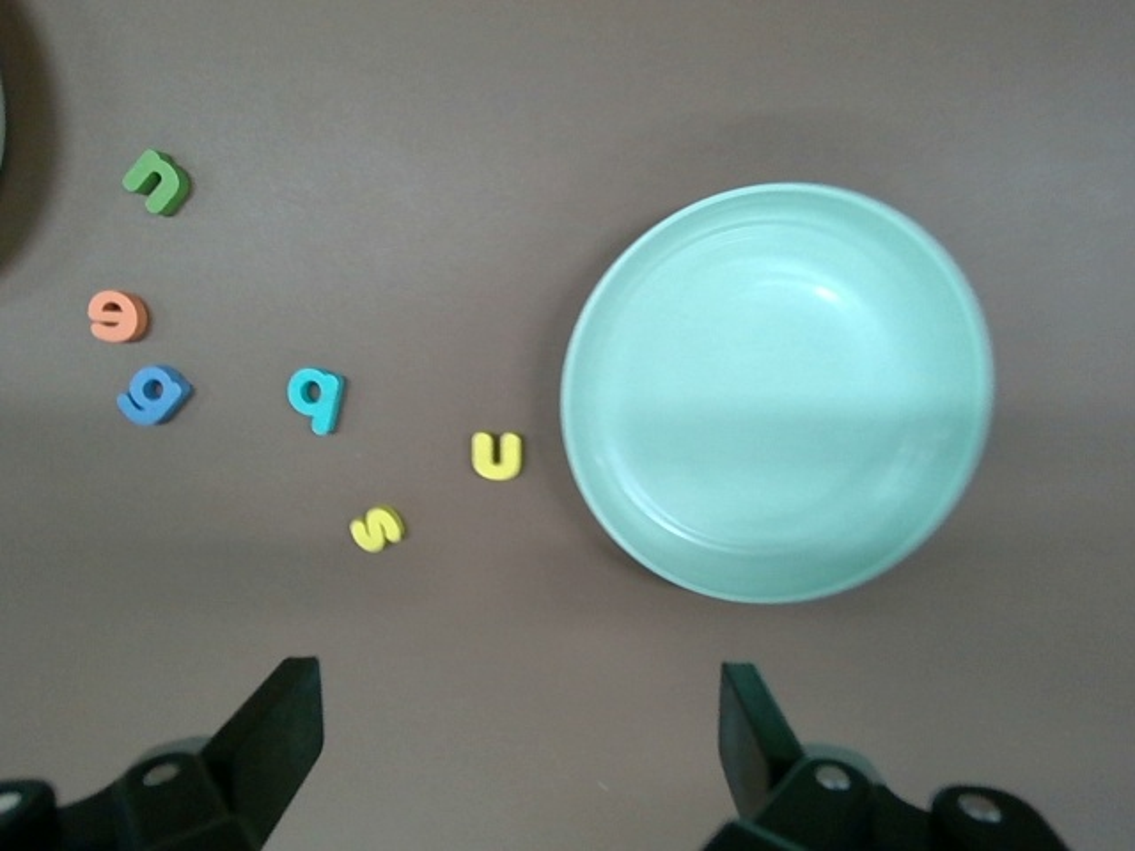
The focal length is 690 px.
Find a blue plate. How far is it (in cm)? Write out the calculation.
Pixel: (777, 398)
Edge pixels: (563, 393), (992, 393)
Size in the image = 992 - 563 = 429 px
True size ≈ 20.0 cm
Depth = focal length · true size / size in the image = 690 · 20.0 / 429 = 32.2 cm
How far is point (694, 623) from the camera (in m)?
0.370
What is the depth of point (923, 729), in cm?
37.6
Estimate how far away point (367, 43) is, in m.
0.323
